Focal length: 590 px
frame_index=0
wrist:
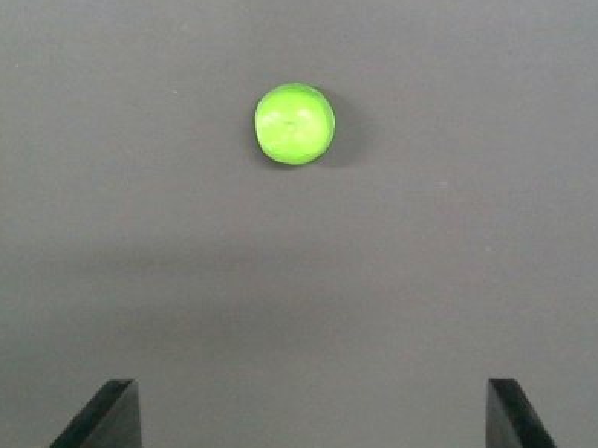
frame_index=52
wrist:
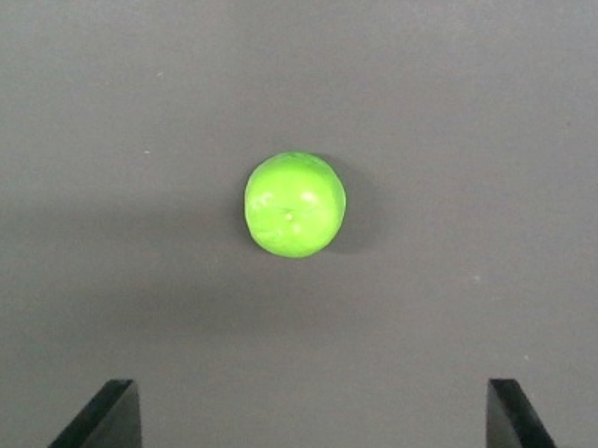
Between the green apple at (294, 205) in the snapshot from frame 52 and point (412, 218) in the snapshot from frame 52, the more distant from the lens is point (412, 218) in the snapshot from frame 52.
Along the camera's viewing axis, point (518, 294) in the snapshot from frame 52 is 49.1 centimetres out.
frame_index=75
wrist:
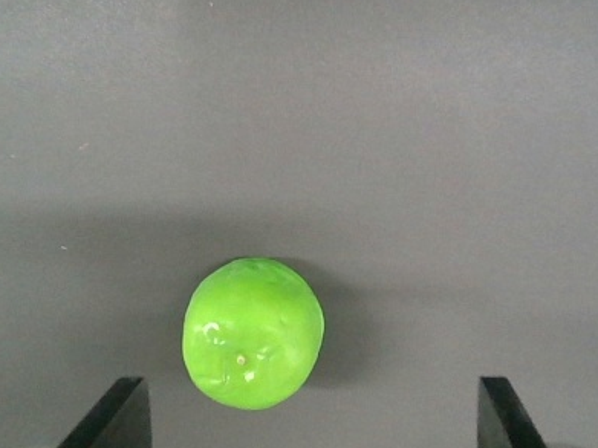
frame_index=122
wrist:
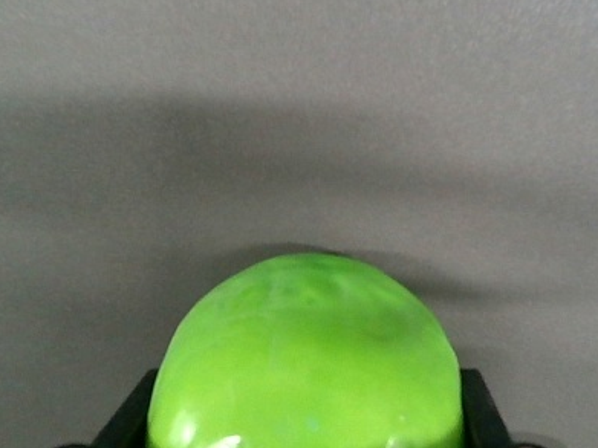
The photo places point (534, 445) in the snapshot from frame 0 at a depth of 11.6 centimetres.
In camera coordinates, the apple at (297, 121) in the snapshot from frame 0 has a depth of 53.5 centimetres.
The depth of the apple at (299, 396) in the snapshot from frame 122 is 10.9 centimetres.
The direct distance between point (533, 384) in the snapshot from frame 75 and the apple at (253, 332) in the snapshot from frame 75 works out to 18.7 centimetres.
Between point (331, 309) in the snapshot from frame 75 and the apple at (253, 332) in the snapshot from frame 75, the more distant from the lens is point (331, 309) in the snapshot from frame 75.
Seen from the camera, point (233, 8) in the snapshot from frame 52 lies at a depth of 45.1 centimetres.
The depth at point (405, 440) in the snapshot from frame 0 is 69.5 centimetres.
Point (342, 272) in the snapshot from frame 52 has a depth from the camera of 50.1 centimetres.
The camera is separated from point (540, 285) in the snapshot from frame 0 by 62.8 centimetres.
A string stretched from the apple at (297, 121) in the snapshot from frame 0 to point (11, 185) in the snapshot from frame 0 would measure 33.6 centimetres.
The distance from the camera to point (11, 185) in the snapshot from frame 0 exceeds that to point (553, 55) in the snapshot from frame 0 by 9.5 centimetres.
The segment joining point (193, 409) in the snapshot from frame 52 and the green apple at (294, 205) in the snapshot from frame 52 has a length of 24.3 centimetres.
